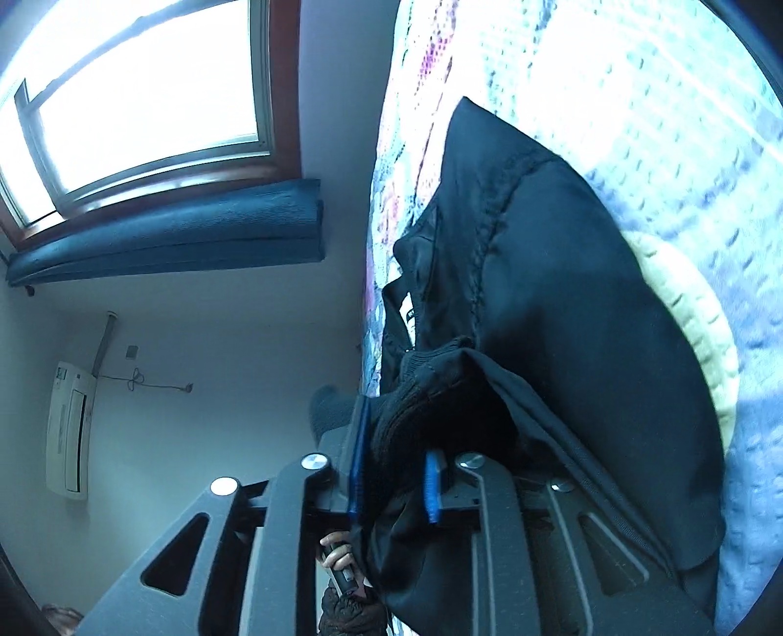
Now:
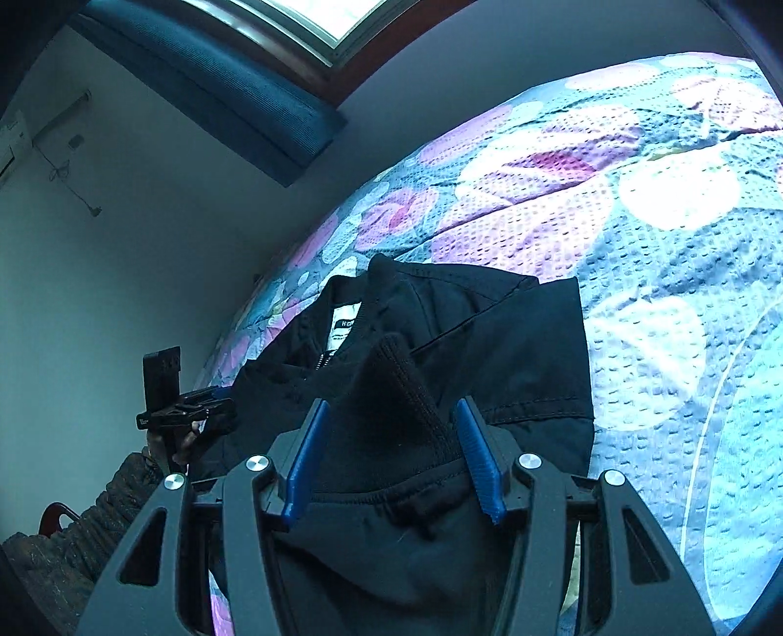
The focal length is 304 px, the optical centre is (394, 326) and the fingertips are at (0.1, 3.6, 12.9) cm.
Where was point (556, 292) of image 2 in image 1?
[464, 124]
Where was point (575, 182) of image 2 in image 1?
[451, 55]
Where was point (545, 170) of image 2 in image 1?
[433, 71]
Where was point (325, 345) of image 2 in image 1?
[408, 342]
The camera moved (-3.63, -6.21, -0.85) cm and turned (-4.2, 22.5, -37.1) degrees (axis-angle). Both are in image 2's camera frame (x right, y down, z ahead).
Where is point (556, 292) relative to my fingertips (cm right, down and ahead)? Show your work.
Match in image 1: (464, 124)
Lens distortion: too large to triangulate
Depth by eye ≈ 12.8 cm
Right of the camera ≈ 7.6 cm
Down from the camera ≈ -1.6 cm
Offset = (right, down, depth) - fingertips = (7.6, -1.6, 12.8) - (0.1, 3.6, 12.9) = (7.5, -5.2, -0.1) cm
Would the fingertips close on that exact spot? no
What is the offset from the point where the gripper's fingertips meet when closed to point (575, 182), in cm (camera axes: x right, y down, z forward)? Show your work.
Match in image 1: (451, 55)
Lens distortion: too large to triangulate
Depth by eye ≈ 18.4 cm
Right of the camera ≈ 14.0 cm
Down from the camera ≈ -11.1 cm
Offset = (right, down, depth) - fingertips = (14.0, -11.1, 18.4) - (0.1, 3.6, 12.9) = (13.9, -14.7, 5.5) cm
Would the fingertips close on that exact spot? no
